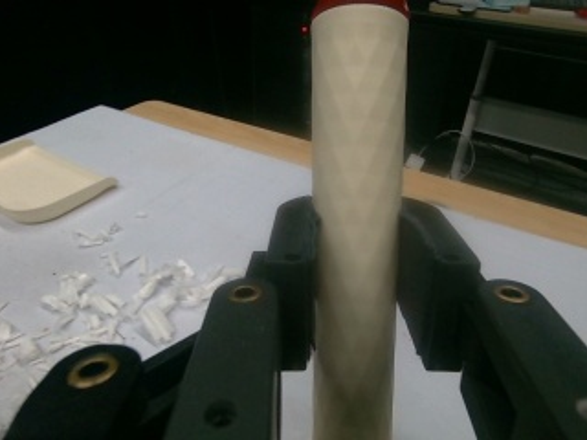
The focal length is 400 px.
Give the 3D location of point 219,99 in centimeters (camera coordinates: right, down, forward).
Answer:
(-26.8, -43.9, 147.6)

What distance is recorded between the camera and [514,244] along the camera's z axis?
1.223ft

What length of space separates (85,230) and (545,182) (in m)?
1.718

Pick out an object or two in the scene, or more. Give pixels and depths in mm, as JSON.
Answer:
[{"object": "dustpan", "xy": [28, 184], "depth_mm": 474}]

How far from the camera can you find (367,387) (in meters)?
0.098

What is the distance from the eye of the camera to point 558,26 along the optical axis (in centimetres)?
85.6

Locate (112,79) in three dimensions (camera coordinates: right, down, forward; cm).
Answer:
(-46.7, -36.5, 106.5)

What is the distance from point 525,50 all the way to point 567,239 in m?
1.146

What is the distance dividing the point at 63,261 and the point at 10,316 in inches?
2.50

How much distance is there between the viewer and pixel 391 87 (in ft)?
0.295

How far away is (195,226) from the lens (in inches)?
16.14

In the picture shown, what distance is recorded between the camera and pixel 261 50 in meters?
1.535

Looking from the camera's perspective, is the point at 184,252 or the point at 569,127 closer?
the point at 184,252

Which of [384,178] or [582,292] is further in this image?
[582,292]

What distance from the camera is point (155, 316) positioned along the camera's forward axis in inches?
12.53

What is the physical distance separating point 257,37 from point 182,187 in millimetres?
1220

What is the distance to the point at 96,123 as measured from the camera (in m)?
0.607

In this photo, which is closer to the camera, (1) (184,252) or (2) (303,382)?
(2) (303,382)
